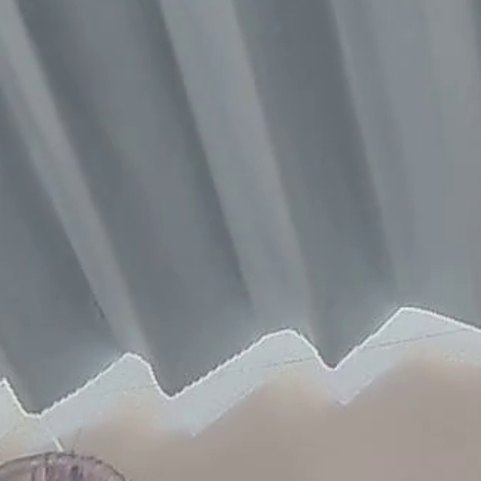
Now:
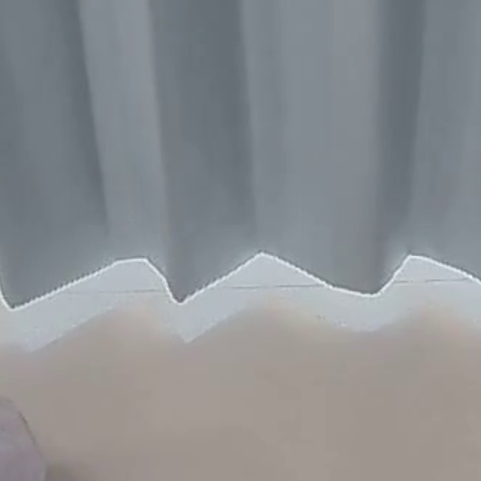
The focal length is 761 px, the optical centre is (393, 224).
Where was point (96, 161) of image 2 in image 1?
[229, 242]
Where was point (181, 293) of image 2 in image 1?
[332, 358]
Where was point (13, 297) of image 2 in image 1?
[170, 386]
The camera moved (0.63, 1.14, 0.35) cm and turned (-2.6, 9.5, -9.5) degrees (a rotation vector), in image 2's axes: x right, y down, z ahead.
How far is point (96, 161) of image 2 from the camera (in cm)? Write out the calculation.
Same point in image 1: (229, 242)
Lens distortion: too large to triangulate
Depth by eye ≈ 87.4 cm
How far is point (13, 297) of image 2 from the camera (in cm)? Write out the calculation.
Same point in image 1: (170, 386)
Lens distortion: too large to triangulate
Depth by eye ≈ 86.4 cm
